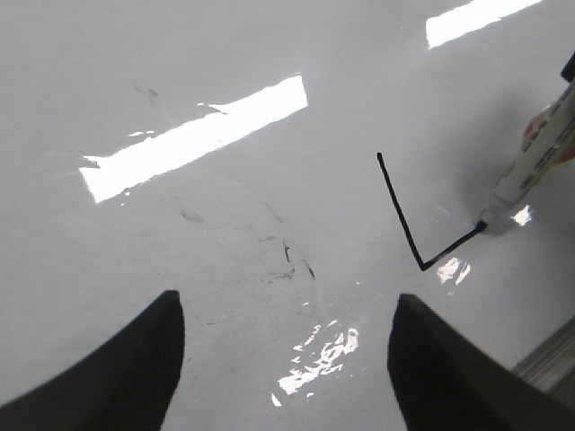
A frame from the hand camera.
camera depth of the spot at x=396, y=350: 10.7 cm.
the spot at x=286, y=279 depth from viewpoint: 21.7 cm.
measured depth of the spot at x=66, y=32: 23.3 cm.
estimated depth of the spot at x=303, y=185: 23.6 cm.
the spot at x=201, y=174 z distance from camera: 22.5 cm.
